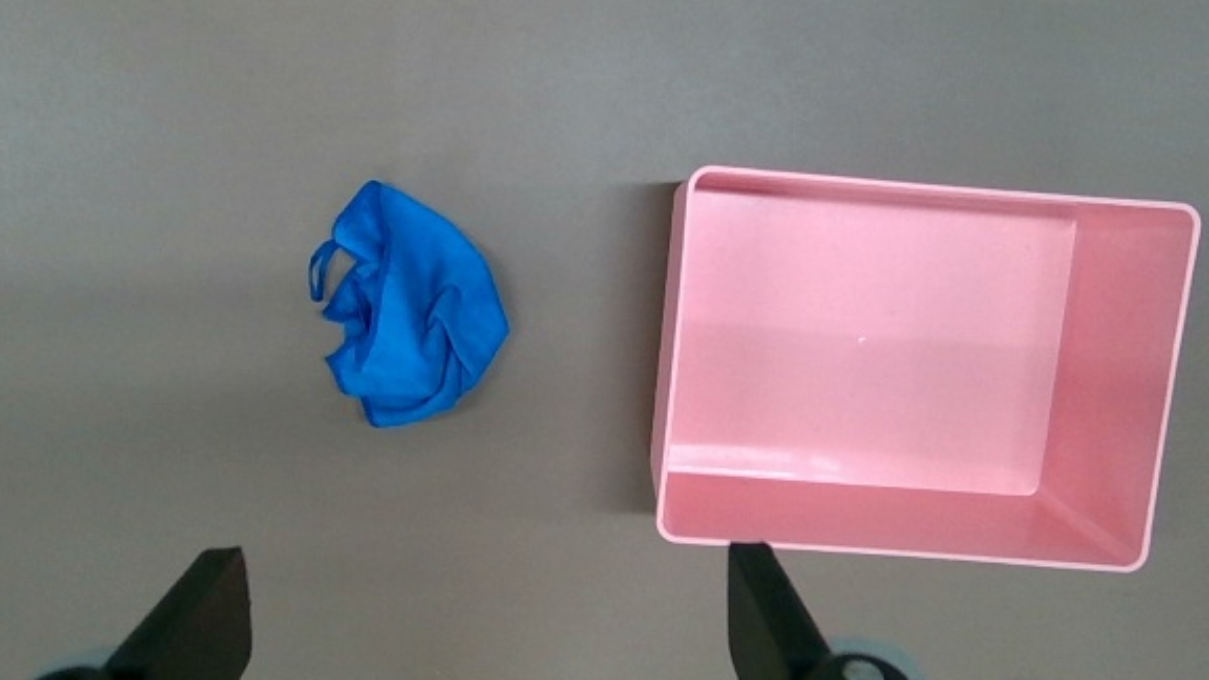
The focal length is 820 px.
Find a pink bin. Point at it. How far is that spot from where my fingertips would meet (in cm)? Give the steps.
Where the fingertips would meet: at (488, 559), depth ≈ 16.4 cm
Pink bin: at (918, 370), depth ≈ 61.2 cm
Forward = object depth - fingertip depth = 61.2 - 16.4 = 44.8 cm
Right of the fingertips ≈ 29.6 cm
Down from the fingertips ≈ 2.1 cm
Total distance = √(forward² + right² + down²) = √(44.8² + 29.6² + 2.1²) = 53.7 cm
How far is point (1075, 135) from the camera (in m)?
0.60
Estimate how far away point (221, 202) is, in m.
0.60
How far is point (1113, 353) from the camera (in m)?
0.56
